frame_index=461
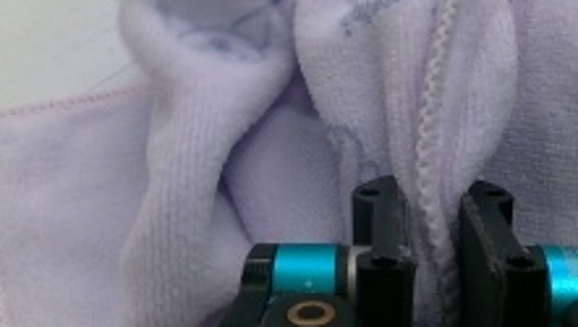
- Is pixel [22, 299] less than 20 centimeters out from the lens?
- yes
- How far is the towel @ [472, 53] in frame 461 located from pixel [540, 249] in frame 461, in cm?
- 5.2 centimeters
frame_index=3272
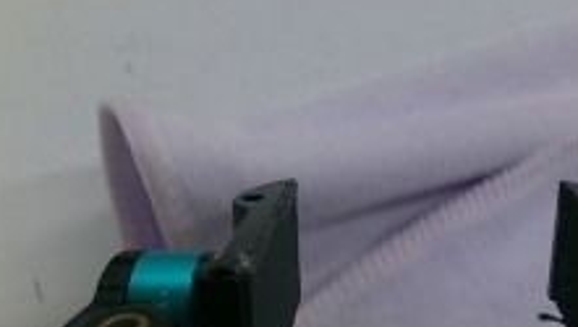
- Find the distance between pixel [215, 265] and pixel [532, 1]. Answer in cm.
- 21.7 centimeters
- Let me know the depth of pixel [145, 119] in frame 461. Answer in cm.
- 20.1 centimeters
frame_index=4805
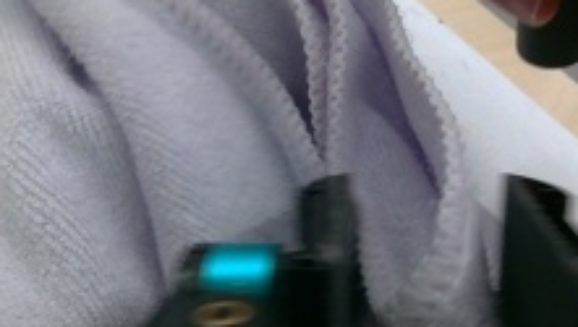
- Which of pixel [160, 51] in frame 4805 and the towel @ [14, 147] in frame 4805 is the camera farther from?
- pixel [160, 51] in frame 4805
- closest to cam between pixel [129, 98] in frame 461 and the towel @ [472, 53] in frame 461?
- the towel @ [472, 53] in frame 461
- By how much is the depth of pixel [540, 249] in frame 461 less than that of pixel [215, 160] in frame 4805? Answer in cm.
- 4.7 centimeters
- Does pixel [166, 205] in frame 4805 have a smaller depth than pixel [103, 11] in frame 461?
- yes
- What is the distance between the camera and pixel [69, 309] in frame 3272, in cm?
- 13.2 centimeters
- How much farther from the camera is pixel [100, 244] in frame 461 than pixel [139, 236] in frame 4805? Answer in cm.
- 4.5 centimeters
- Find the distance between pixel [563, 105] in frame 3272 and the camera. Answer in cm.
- 20.6 centimeters
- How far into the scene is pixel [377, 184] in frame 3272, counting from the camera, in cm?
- 16.9 centimeters
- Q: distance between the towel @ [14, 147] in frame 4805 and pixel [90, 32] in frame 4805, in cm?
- 3.4 centimeters
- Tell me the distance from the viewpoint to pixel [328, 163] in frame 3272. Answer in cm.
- 16.7 centimeters
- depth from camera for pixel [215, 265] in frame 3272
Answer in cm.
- 7.6 centimeters
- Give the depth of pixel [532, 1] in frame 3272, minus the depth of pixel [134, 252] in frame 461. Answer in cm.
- 12.2 centimeters
